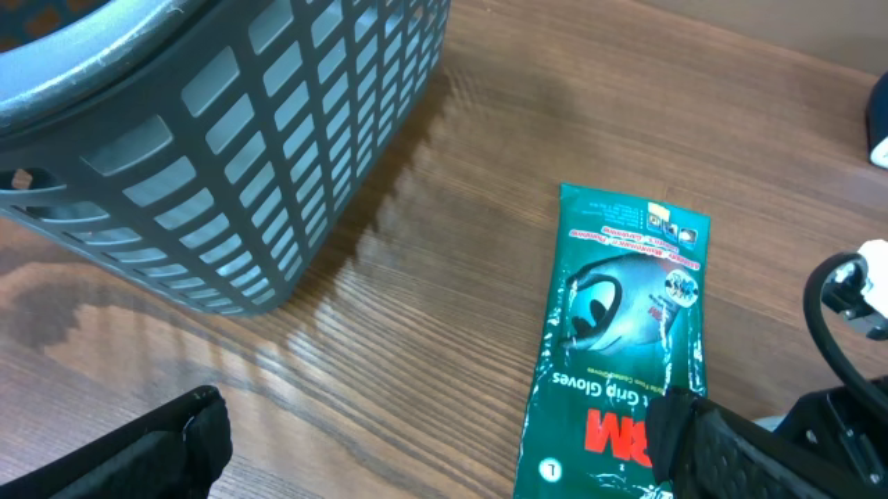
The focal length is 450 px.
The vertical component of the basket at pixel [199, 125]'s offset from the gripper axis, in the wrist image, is 4.1 centimeters up.
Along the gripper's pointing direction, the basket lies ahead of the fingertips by 9.7 centimeters.
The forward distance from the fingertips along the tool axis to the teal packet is 21.4 centimeters.
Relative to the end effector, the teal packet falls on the right.
